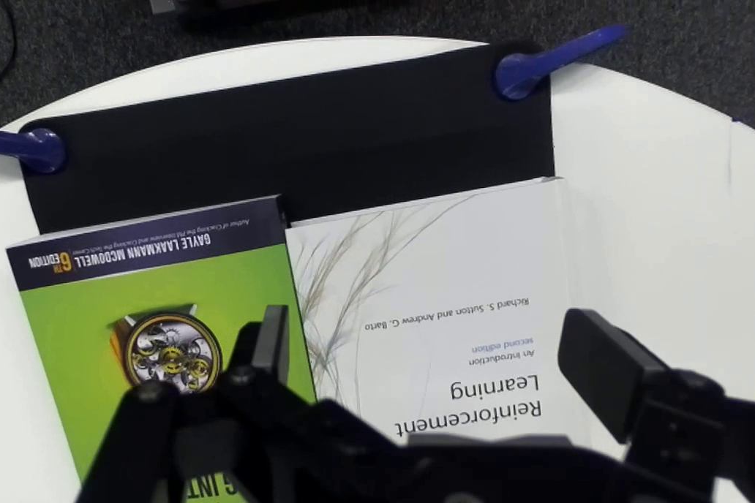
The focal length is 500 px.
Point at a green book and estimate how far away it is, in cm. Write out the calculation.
Pixel: (145, 289)
Endpoints: (42, 364), (293, 284)
Span in pixels = √((293 - 42)² + (364 - 284)²) = 263 px
Real span ≈ 17.4 cm
Depth = focal length × real span / span in pixels = 500 × 17.4 / 263 = 33.1 cm
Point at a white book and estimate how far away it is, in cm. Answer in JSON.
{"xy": [431, 276], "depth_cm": 32.7}
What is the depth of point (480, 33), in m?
1.024
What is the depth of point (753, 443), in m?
0.109
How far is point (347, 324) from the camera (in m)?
0.333
